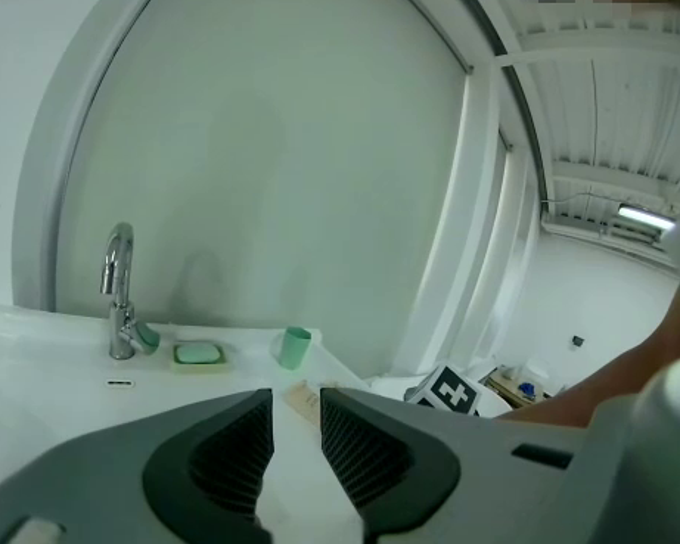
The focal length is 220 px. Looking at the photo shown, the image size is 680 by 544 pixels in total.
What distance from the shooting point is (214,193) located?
51.9 centimetres

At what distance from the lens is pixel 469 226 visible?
118.3cm

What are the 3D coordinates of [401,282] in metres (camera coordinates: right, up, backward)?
(0.322, -0.052, -1.155)

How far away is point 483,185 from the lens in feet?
3.914

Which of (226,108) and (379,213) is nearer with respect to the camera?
(226,108)

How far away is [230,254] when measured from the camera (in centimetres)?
58.4

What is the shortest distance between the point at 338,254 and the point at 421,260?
23.51 inches

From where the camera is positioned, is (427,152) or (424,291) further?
(424,291)

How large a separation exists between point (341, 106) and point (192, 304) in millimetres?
817

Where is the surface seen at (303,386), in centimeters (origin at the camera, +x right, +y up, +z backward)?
(-7.9, -26.4, -46.5)

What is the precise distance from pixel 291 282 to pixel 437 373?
56.9 centimetres

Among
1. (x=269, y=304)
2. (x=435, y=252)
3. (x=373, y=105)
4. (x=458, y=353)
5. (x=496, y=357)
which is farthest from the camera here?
(x=496, y=357)

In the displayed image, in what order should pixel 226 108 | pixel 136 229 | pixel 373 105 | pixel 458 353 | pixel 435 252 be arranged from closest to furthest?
pixel 136 229 → pixel 226 108 → pixel 373 105 → pixel 435 252 → pixel 458 353

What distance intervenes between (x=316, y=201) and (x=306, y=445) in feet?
2.220

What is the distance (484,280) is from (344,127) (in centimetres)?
196.0

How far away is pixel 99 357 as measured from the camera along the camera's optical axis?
24.5 cm

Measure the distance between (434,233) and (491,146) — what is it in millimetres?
710

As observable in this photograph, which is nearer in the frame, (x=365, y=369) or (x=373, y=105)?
(x=373, y=105)

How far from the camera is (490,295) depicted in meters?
1.971

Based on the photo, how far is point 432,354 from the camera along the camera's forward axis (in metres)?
1.313

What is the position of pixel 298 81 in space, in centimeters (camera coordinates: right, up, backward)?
(-10.8, 60.7, -58.1)

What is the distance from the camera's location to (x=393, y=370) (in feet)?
4.384

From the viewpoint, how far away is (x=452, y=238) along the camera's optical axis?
4.040ft
